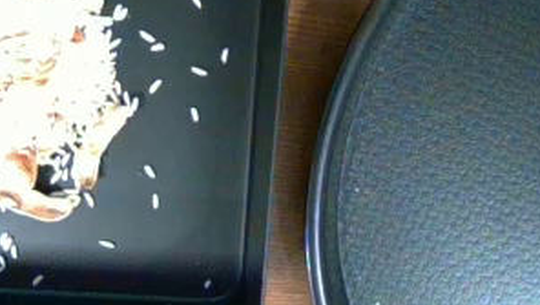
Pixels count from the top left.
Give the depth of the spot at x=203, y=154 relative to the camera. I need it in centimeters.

26.2 centimeters

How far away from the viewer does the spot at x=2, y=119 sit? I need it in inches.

9.6 inches

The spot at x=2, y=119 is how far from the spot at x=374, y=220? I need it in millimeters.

162 millimeters

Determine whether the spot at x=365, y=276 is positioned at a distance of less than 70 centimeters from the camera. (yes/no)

yes

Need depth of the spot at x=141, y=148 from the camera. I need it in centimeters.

26.1 centimeters

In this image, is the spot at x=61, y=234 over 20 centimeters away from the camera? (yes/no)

yes

